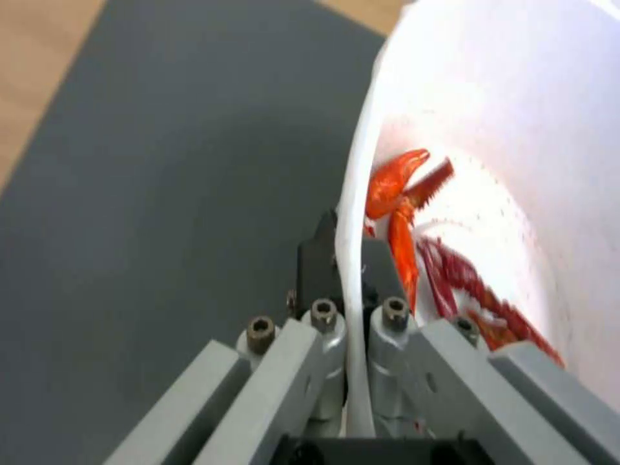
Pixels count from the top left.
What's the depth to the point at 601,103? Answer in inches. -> The depth is 7.3 inches.
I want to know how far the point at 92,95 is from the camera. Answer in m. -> Maybe 0.233 metres.
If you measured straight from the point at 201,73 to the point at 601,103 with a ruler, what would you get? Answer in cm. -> About 28.1 centimetres.
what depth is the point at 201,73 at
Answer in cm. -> Looks like 26.8 centimetres.
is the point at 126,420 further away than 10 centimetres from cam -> Yes
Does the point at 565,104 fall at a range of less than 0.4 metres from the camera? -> Yes
